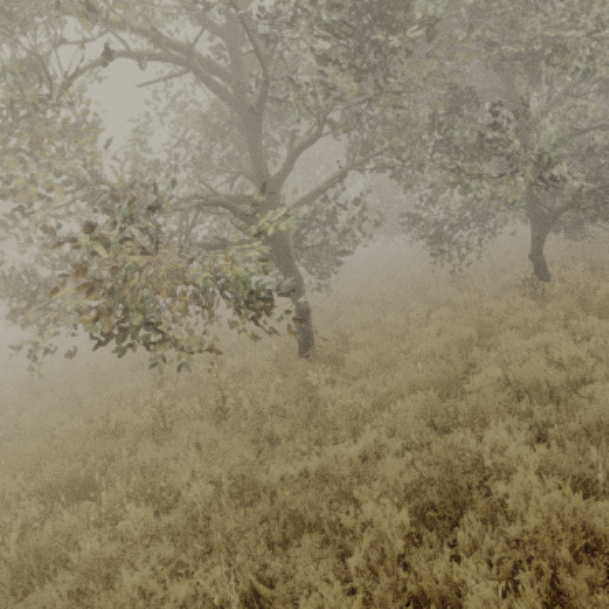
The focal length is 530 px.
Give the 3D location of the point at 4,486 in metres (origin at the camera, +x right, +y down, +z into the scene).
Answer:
(-4.27, 2.54, 8.00)

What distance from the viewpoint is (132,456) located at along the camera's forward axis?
793 centimetres

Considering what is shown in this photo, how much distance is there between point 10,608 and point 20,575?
0.71 meters

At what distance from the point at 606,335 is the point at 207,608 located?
7.07m

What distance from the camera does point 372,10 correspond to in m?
8.17

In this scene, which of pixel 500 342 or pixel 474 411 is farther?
pixel 500 342

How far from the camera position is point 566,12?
8.06m

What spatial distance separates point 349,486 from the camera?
541 centimetres

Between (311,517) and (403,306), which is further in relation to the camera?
(403,306)

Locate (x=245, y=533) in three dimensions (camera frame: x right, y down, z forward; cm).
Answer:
(-52, 204, 504)

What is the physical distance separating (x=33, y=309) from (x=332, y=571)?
852 centimetres

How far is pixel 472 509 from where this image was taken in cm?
485

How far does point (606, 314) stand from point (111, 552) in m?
8.60

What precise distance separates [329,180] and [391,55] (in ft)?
10.9

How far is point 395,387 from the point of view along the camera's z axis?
794 cm

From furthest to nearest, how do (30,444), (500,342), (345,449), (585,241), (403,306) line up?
(585,241) > (403,306) > (30,444) > (500,342) > (345,449)

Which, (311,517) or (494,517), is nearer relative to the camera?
(494,517)

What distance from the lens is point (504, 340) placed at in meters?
9.23

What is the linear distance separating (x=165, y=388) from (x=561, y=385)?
7.38 m

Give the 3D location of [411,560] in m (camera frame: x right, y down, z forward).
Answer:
(0.90, 2.08, 4.58)

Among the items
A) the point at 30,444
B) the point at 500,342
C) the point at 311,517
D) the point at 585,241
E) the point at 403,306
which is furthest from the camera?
the point at 585,241

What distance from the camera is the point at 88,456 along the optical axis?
9326 millimetres

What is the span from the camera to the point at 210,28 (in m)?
10.2
